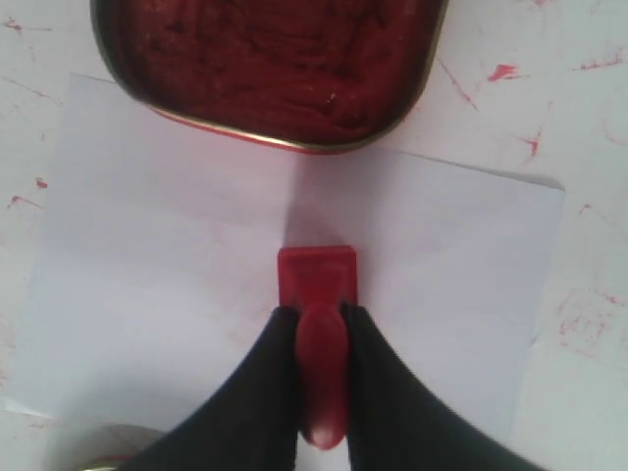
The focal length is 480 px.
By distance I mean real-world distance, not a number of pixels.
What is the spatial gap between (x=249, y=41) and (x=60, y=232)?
0.078 meters

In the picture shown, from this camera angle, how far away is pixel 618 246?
5.81 inches

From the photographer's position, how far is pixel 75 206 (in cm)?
14.3

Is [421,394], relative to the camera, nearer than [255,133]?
Yes

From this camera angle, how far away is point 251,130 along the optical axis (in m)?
0.126

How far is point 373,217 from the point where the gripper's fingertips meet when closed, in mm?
43

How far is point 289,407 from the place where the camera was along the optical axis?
0.092 m

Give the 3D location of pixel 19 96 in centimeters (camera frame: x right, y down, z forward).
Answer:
(-8.4, -3.3, 14.0)

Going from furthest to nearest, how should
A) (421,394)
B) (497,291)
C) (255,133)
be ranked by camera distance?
(497,291), (255,133), (421,394)

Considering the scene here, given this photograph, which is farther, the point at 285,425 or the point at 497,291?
the point at 497,291

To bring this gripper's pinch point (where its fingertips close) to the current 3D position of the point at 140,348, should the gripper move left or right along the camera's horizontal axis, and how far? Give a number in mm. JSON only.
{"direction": "left", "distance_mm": 54}

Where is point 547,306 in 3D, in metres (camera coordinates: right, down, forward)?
(0.072, 0.028, 0.149)

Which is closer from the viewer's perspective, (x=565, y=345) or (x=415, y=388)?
(x=415, y=388)

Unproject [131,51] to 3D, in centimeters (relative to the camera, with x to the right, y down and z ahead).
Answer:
(-4.8, -4.3, 12.8)

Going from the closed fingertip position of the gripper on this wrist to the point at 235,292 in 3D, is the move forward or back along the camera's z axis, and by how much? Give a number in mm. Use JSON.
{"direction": "forward", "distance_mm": 26}

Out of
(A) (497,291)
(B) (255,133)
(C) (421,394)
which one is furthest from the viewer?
(A) (497,291)

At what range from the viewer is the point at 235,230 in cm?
14.5

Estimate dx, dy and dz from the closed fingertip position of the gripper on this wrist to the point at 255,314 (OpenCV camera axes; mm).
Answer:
(-19, -1, 27)

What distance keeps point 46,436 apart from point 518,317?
0.149 metres

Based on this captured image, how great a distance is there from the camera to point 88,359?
147mm

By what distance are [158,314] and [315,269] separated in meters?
0.057

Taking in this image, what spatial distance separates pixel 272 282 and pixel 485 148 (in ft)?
0.247

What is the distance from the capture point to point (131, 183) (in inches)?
5.61

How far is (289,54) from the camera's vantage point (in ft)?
0.431

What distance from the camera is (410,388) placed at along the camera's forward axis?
81 millimetres

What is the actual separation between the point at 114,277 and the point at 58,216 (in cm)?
2.4

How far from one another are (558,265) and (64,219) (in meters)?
0.148
